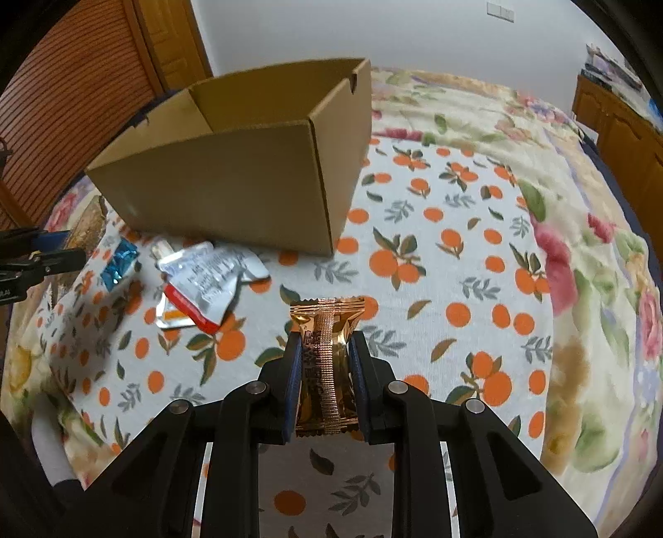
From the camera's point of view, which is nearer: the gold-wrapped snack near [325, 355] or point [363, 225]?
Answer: gold-wrapped snack near [325, 355]
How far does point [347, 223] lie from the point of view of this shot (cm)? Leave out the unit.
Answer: 24.2
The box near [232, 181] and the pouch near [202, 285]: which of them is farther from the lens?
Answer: pouch
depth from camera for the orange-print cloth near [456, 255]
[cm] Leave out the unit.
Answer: 20.7
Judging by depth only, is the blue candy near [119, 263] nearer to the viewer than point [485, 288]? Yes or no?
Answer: no
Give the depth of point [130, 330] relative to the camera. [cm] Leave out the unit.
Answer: 20.2
